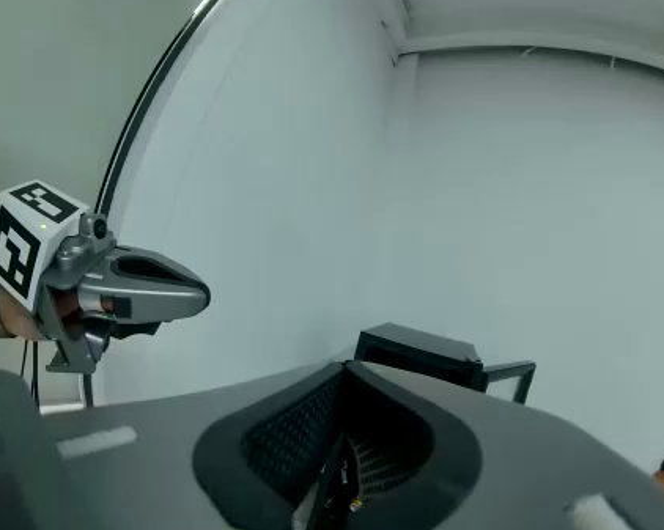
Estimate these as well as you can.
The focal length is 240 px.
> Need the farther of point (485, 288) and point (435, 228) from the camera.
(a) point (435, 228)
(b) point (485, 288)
a
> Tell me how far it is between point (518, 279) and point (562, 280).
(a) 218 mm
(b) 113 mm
a
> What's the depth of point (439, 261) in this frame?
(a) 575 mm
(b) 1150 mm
b
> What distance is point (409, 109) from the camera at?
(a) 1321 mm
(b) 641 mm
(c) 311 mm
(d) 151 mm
a
